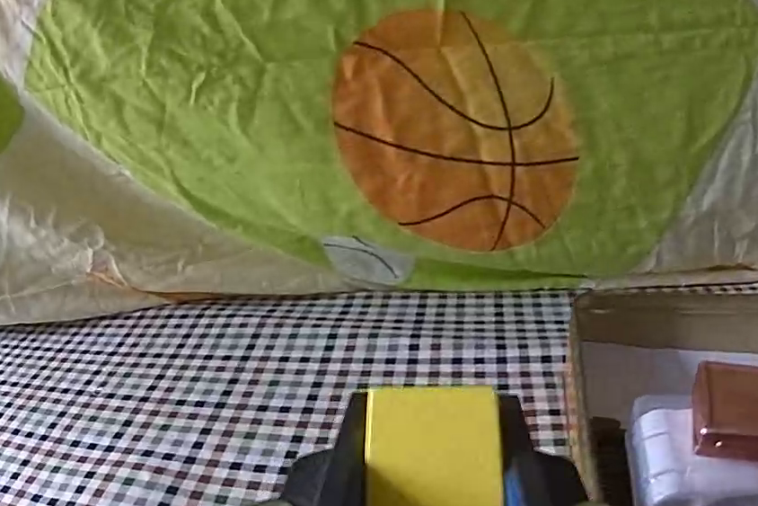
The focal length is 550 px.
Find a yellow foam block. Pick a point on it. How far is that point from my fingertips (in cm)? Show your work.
Where the fingertips would meet: at (431, 416), depth ≈ 13.1 cm
Yellow foam block: at (431, 443), depth ≈ 9.4 cm
Ahead = object depth - fingertip depth = 9.4 - 13.1 = -3.7 cm
Right of the fingertips ≈ 0.0 cm
Down from the fingertips ≈ -0.5 cm
Distance = √(ahead² + right² + down²) = √((-3.7)² + 0.0² + (-0.5)²) = 3.7 cm
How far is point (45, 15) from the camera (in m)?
0.271
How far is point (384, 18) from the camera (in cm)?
29.6
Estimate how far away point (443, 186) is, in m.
0.342
